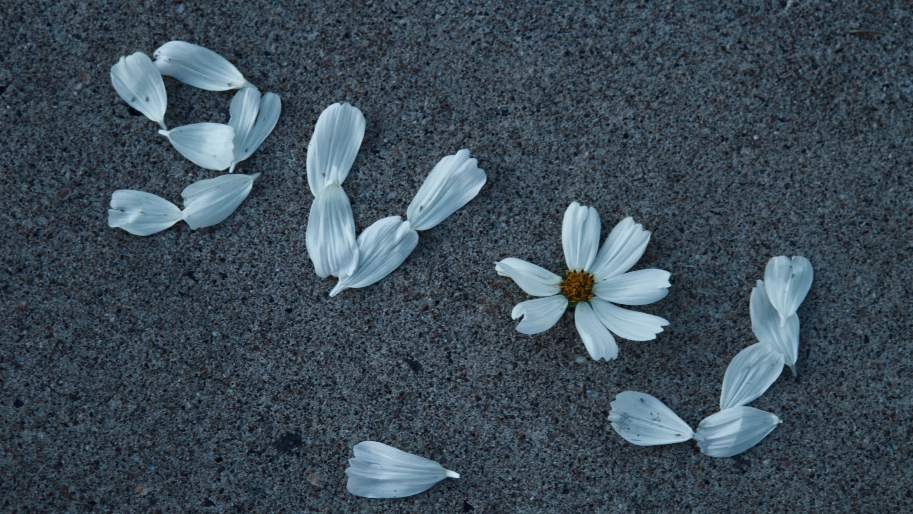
**I'm curious how wide the scattered petal at x=391, y=472 is. Reply in plain English.**
The width across the scattered petal at x=391, y=472 works out to 0.020 m.

**How long is the scattered petal at x=391, y=472? Reply in plain English.**
At its longest, the scattered petal at x=391, y=472 measures roughly 0.044 m.

**Can you estimate how wide the intact daisy flower at x=592, y=284 actually is? Reply in plain English.**
The intact daisy flower at x=592, y=284 measures 0.066 m across.

**Looking at this photo, what's the depth of the intact daisy flower at x=592, y=284? Reply in plain English.**
In this image, the depth of the intact daisy flower at x=592, y=284 is roughly 0.319 m.

